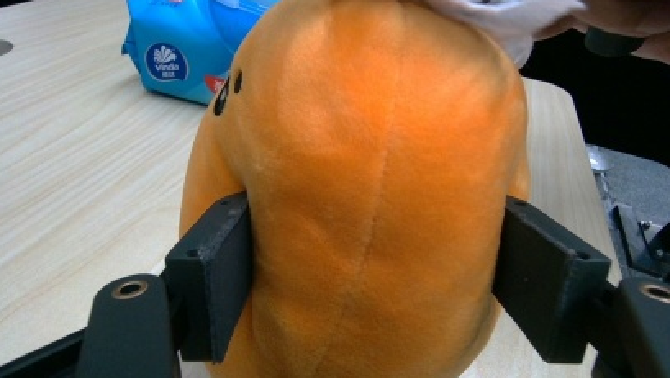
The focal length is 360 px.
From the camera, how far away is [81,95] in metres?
0.273

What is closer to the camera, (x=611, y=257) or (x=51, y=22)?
(x=611, y=257)

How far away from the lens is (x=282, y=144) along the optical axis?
0.069 metres

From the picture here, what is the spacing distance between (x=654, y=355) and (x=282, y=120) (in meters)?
0.068

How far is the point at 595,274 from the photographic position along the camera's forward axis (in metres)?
0.060

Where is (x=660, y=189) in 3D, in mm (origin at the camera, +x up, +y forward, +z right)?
(0, 1347, 1247)

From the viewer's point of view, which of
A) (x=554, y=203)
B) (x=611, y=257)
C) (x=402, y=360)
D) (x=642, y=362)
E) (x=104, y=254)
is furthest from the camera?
(x=554, y=203)

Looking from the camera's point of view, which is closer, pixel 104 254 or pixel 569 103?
pixel 104 254

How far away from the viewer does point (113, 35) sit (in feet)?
1.189

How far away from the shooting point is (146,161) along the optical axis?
0.741 ft

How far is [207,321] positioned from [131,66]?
1.068ft

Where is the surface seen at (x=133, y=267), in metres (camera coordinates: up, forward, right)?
(-0.038, 0.169, -0.096)

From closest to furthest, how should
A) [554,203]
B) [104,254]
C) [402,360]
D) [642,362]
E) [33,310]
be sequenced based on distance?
[642,362] < [402,360] < [33,310] < [104,254] < [554,203]

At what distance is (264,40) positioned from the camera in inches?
3.00

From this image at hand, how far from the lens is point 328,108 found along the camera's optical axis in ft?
0.221

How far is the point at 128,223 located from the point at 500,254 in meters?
0.182

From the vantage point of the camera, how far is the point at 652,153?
118.1 cm

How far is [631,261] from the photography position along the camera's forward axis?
1054mm

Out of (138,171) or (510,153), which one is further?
(138,171)

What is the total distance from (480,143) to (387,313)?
0.038m

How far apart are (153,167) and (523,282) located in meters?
0.216

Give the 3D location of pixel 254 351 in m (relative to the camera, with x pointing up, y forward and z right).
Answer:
(-0.036, 0.079, -0.018)

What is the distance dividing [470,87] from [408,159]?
0.84 inches
